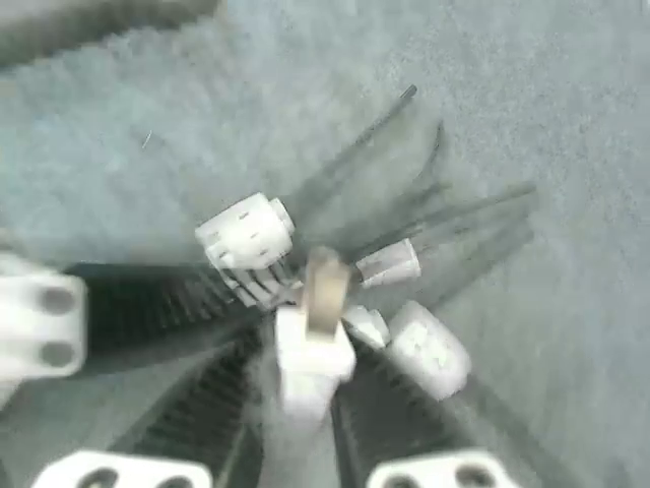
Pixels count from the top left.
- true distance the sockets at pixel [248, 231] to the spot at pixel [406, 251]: 0.104 metres.
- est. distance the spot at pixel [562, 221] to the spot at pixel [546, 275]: 0.043 metres.
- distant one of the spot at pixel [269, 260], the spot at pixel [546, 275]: The spot at pixel [546, 275].
